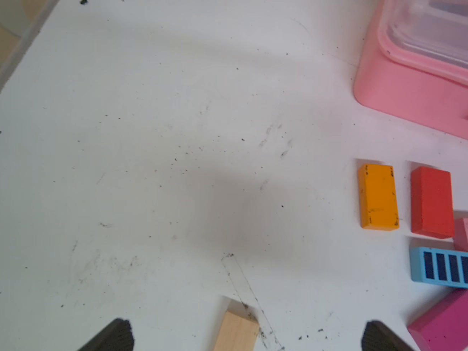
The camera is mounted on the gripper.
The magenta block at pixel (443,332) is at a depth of 186 millimeters.
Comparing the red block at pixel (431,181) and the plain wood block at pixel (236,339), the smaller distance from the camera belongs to the plain wood block.
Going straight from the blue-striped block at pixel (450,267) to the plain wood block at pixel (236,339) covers 187 millimeters.
